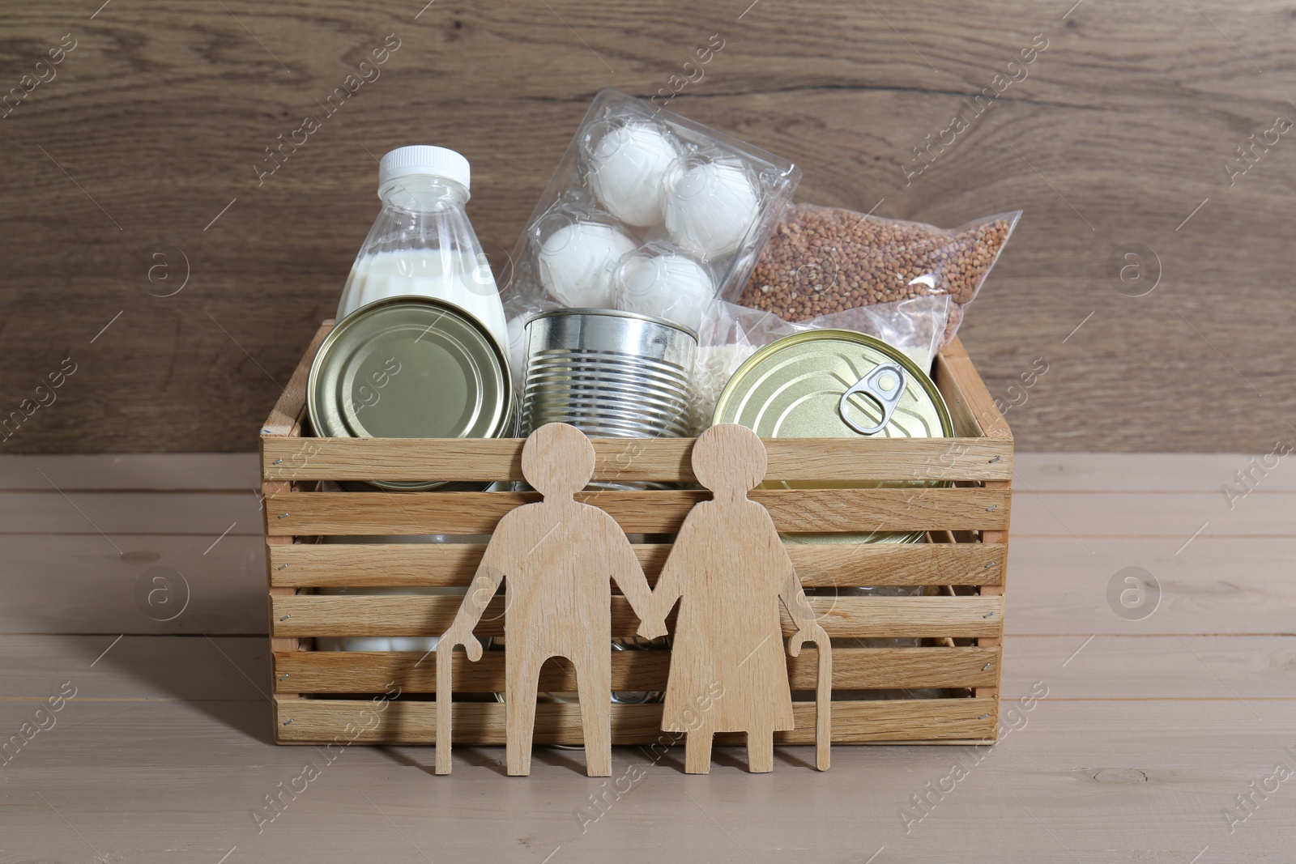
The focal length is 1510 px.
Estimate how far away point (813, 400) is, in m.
0.631
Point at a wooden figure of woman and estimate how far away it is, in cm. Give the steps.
Position in the image: (731, 610)
Edges: (729, 423), (749, 768)
Size in the image = sqrt((749 - 729)^2 + (768 - 423)^2) = 346 px
True size ≈ 13.4 cm
Distance = focal length * true size / size in the image = 1510 * 13.4 / 346 = 58.5 cm
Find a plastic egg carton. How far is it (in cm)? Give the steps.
Position in the image: (645, 219)
Edges: (505, 278), (786, 159)
Size in the image = sqrt((786 - 505)^2 + (278 - 159)^2) = 305 px
True size ≈ 15.0 cm
Distance = focal length * true size / size in the image = 1510 * 15.0 / 305 = 74.3 cm
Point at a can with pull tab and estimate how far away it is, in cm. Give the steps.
Position in the image: (836, 403)
Edges: (735, 372), (950, 434)
Size in the image = sqrt((950 - 735)^2 + (434 - 372)^2) = 224 px
True size ≈ 9.4 cm
Distance = focal length * true size / size in the image = 1510 * 9.4 / 224 = 63.4 cm
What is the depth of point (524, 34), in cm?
94.6
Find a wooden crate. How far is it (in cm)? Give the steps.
Position in the image: (406, 565)
Edges: (271, 580), (1002, 565)
Size in the image = sqrt((1002 - 271)^2 + (580 - 565)^2) = 731 px
True size ≈ 29.1 cm
Distance = focal length * true size / size in the image = 1510 * 29.1 / 731 = 60.1 cm
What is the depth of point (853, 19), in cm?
95.7
